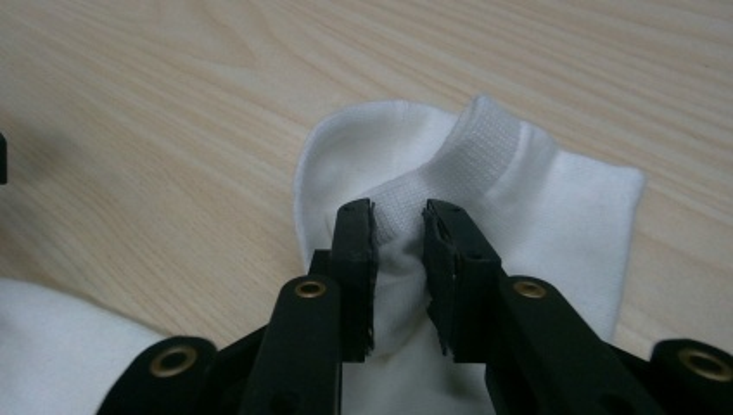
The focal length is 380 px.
Prompt: Point to a white sock, then give the depth in cm.
Response: (517, 197), 10 cm

